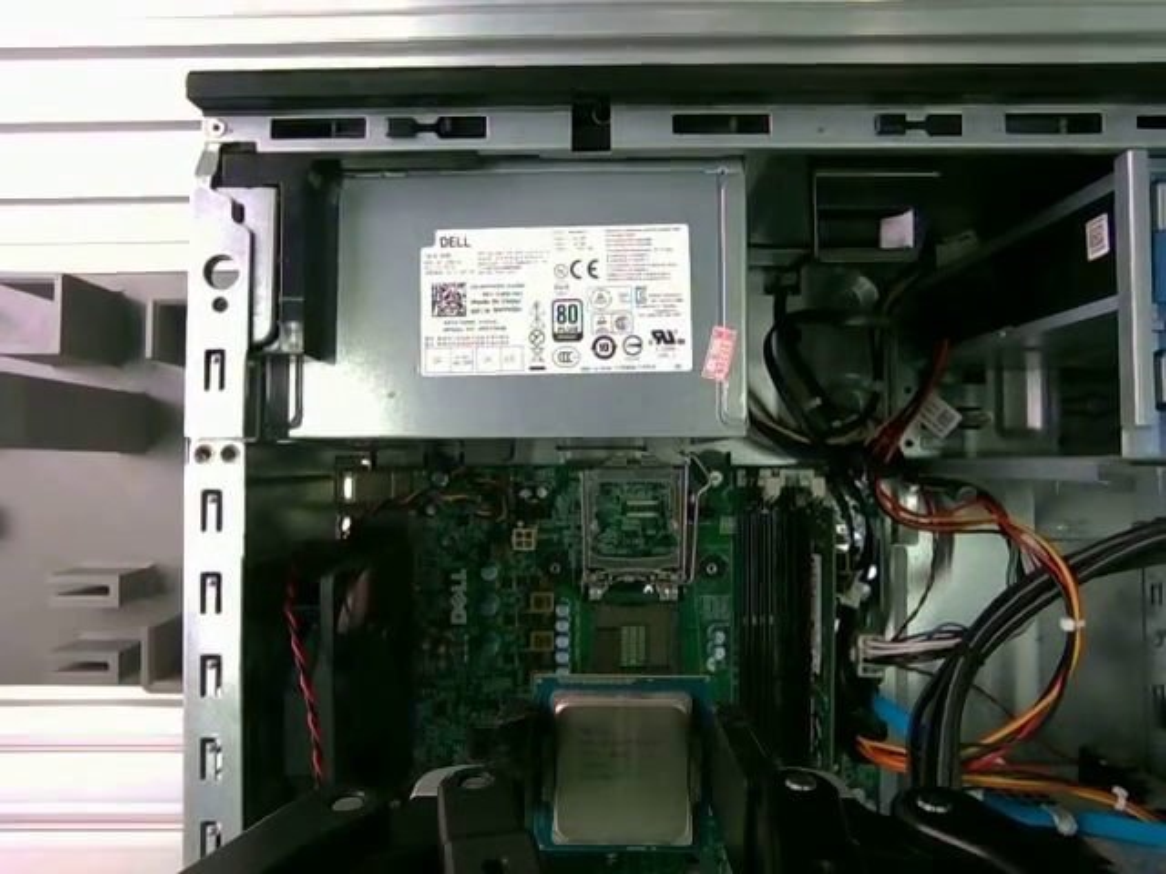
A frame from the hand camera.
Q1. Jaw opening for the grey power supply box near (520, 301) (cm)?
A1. 7.8 cm.

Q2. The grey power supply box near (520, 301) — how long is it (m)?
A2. 0.116 m.

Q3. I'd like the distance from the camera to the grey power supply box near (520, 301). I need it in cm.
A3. 20.7 cm.

